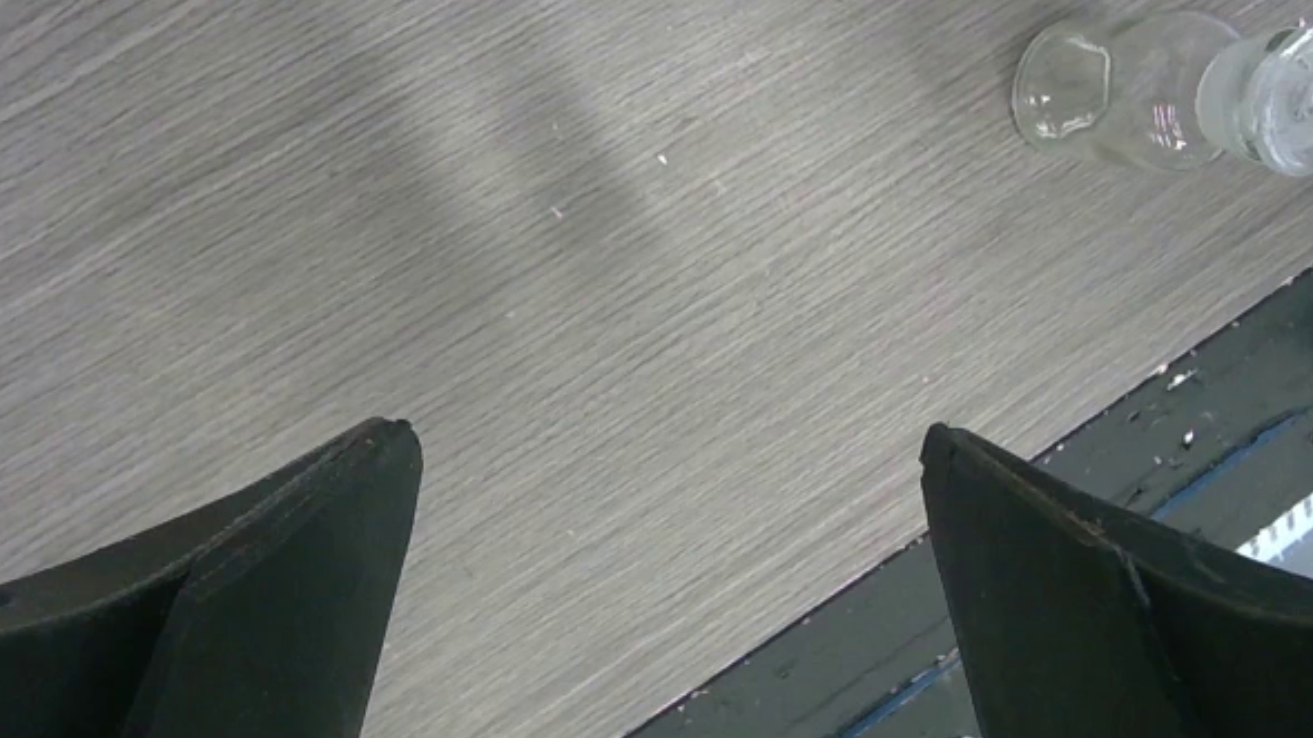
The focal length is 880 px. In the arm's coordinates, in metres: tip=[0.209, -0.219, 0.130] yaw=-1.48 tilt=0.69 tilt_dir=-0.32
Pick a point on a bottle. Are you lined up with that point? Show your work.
Bottle: at (1160, 90)
Where the gripper would land if lowered straight down: (545, 302)
Gap right in the picture ≈ 0.161 m
Gap up in the picture ≈ 0.063 m
Picture right, in the arm's axes = (cos(yaw), sin(yaw)) = (cos(-1.48), sin(-1.48)) = (0.091, -0.996)
Picture up, in the arm's axes = (-sin(yaw), cos(yaw)) = (0.996, 0.091)
Move = gap right × picture right + gap up × picture up = 0.161 × (0.091, -0.996) + 0.063 × (0.996, 0.091) = (0.077, -0.155) m
Target = tip + move = (0.209, -0.219) + (0.077, -0.155) = (0.286, -0.374) m
Distance to move = √(0.077² + (-0.155)²) = 0.173 m
Lined up (within 0.02 m)? 0.173 ≥ 0.02, so no
